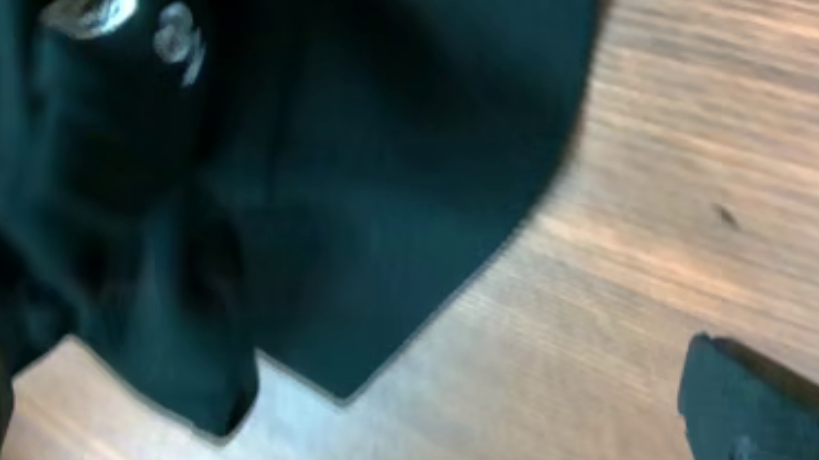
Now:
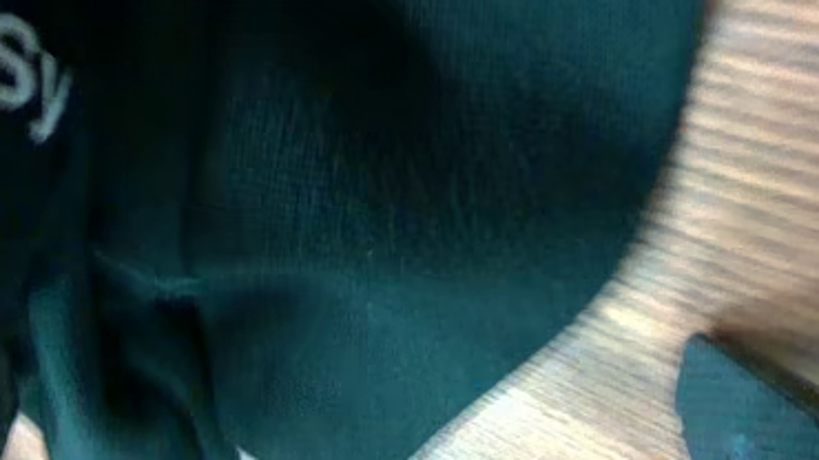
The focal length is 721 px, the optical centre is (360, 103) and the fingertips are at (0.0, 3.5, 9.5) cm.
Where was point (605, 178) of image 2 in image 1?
[542, 123]
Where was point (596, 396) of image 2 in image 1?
[534, 283]
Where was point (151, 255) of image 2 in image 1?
[242, 177]
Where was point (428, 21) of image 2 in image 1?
[433, 19]
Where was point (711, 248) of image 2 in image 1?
[604, 170]
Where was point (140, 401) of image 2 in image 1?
[205, 299]
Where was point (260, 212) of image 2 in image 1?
[324, 146]
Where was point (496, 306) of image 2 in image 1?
[469, 214]
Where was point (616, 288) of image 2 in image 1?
[546, 198]
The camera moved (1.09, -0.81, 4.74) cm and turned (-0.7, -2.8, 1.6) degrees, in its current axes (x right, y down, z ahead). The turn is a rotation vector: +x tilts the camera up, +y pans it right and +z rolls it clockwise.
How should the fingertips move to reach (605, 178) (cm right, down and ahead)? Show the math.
Same point in image 1: (542, 123)
Lens distortion: small
With the camera's turn undone = (542, 123) rotated by (0.7, 2.8, -1.6) degrees = (580, 109)
Disparity in y = 109 − 178 = -69 px
Pixels from centre = 109 − 103 = 6 px
Depth = (focal length × move down − pixels from centre × move ahead) / disparity = (721 × (-0.81) − 6 × 4.74) / (-69) = (-584.01 − 28.44) / (-69) = -612.45 / (-69) = 8.9 cm
Right of the camera = (x − centre x) × depth / focal length = (605 − 360) × 8.9 / 721 = 3.0 cm
Down from the camera = (y − centre y) × depth / focal length = (178 − 103) × 8.9 / 721 = 0.9 cm
From the fingertips = (right, down, depth) − fingertips = (3.0, 0.9, 8.9) − (0.0, 3.5, 9.5) = (3.0, -2.6, -0.6) cm
Would closing now pinch that exact spot? no
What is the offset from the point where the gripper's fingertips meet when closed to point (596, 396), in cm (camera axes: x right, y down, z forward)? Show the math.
Same point in image 1: (534, 283)
Lens distortion: small
With the camera's turn undone = (534, 283) rotated by (0.7, 2.8, -1.6) degrees = (576, 271)
Disparity in y = 271 − 396 = -125 px
Pixels from centre = 271 − 103 = 168 px
Depth = (focal length × move down − pixels from centre × move ahead) / disparity = (721 × (-0.81) − 168 × 4.74) / (-125) = (-584.01 − 796.32) / (-125) = -1380.33 / (-125) = 11.0 cm
Right of the camera = (x − centre x) × depth / focal length = (596 − 360) × 11.0 / 721 = 3.6 cm
Down from the camera = (y − centre y) × depth / focal length = (396 − 103) × 11.0 / 721 = 4.5 cm
From the fingertips = (right, down, depth) − fingertips = (3.6, 4.5, 11.0) − (0.0, 3.5, 9.5) = (3.6, 1.0, 1.5) cm
Would closing now pinch that exact spot? maybe
